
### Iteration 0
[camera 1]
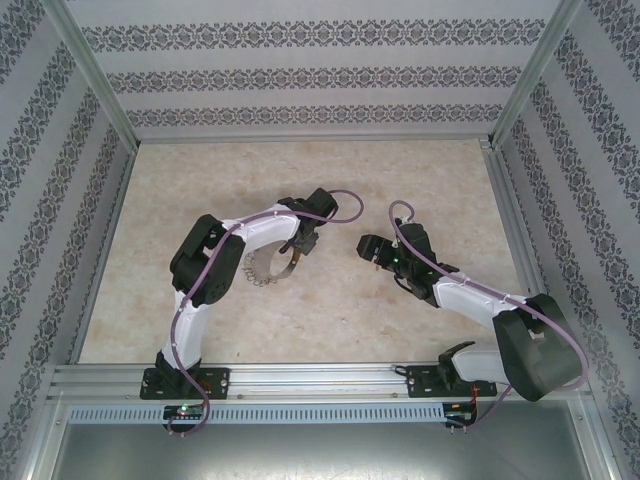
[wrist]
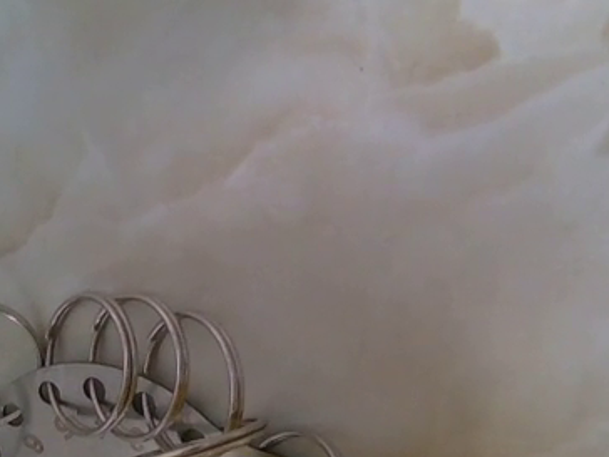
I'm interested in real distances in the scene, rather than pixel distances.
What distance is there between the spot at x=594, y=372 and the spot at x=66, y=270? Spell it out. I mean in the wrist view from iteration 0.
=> Eight centimetres

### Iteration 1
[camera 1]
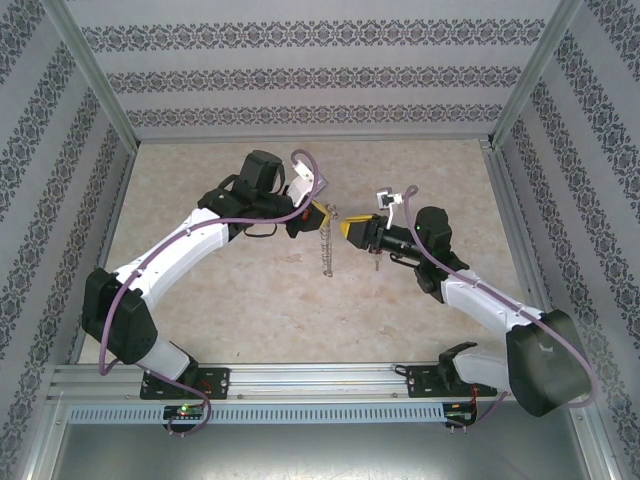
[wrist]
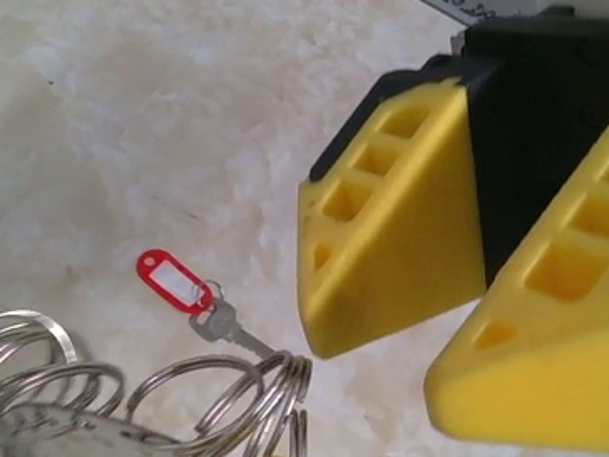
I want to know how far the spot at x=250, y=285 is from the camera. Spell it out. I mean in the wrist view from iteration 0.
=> Ten centimetres
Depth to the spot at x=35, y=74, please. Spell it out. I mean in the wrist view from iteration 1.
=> Forty-one centimetres
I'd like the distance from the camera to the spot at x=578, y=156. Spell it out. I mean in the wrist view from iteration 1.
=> Sixteen centimetres
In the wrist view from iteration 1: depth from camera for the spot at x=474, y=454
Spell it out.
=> Thirty-seven centimetres
